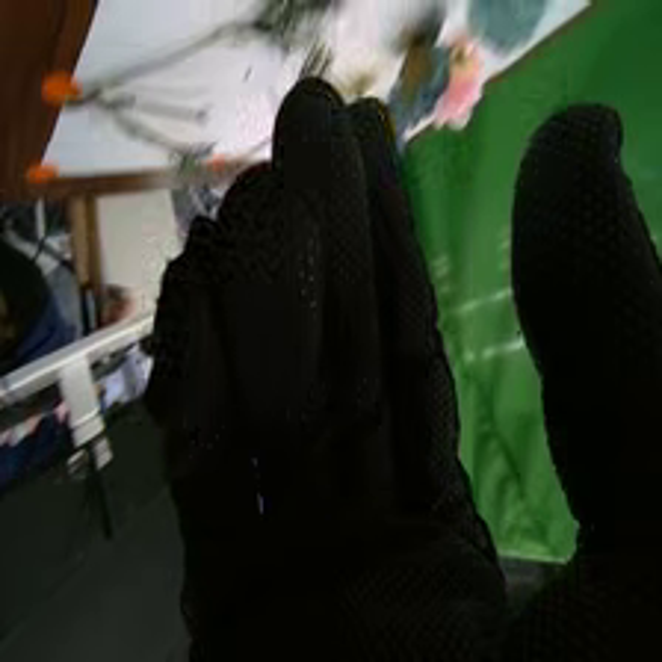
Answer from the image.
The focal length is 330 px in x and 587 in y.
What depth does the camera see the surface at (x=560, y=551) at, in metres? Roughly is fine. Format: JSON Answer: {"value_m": 1.26}
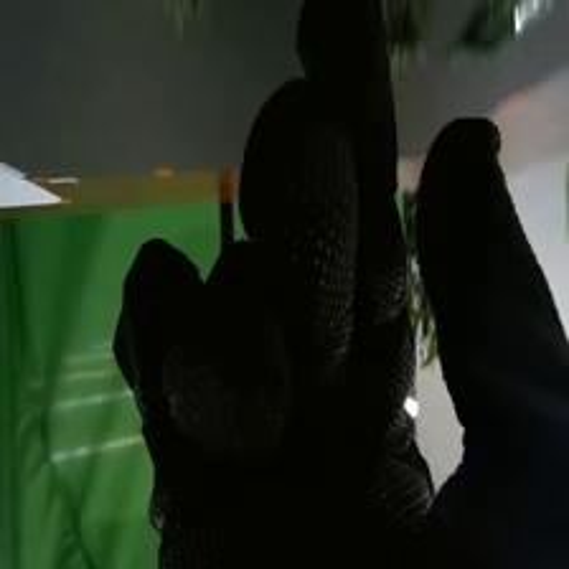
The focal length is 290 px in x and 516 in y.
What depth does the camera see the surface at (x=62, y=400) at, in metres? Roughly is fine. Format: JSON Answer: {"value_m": 1.11}
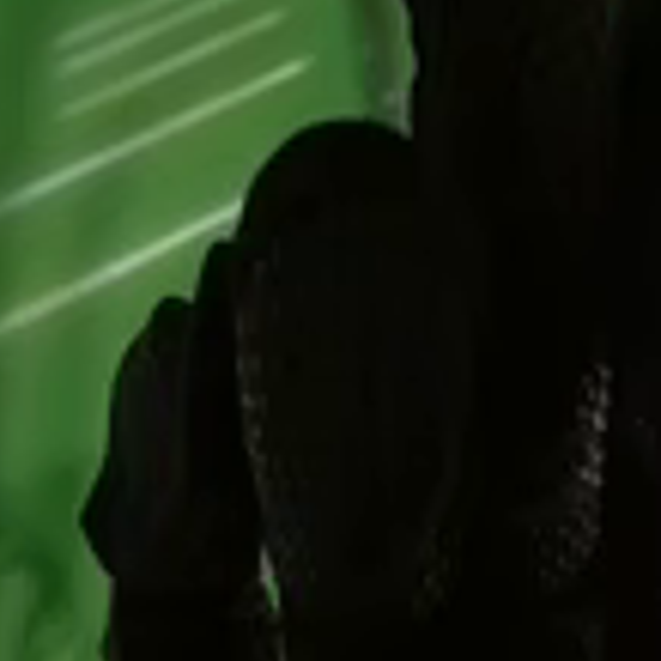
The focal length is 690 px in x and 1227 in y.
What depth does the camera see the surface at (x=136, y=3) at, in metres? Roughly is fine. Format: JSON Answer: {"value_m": 1.18}
